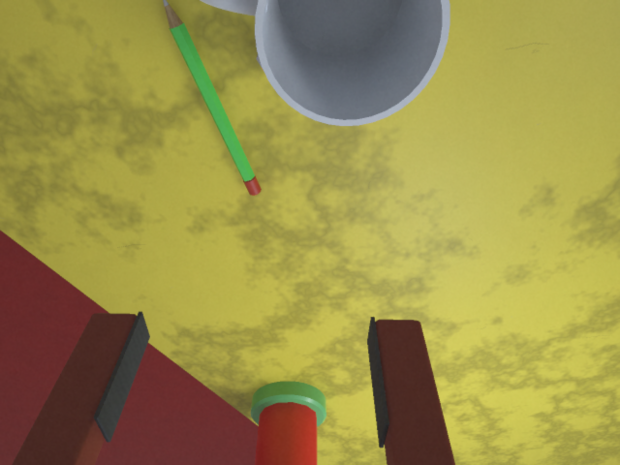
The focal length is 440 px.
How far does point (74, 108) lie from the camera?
0.29 m

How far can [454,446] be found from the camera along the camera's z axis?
60.4 cm

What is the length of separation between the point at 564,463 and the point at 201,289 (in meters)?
0.60

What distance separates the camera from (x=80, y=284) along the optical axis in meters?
0.40

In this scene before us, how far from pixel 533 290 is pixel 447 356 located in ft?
0.40

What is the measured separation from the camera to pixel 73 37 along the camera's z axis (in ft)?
0.87

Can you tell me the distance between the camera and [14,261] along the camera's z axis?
1242mm

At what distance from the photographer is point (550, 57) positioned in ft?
0.89

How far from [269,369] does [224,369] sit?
51 mm

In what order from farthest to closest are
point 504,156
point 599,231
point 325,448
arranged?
point 325,448, point 599,231, point 504,156

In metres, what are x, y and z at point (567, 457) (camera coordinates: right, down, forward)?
(0.369, 0.323, 0.625)

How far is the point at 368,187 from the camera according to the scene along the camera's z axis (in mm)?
333

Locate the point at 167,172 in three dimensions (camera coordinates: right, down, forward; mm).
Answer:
(-107, -44, 326)

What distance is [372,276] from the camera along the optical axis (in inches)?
15.52

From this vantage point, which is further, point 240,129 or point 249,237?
point 249,237

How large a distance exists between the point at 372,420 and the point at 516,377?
0.18 m

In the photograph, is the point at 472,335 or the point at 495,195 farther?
the point at 472,335
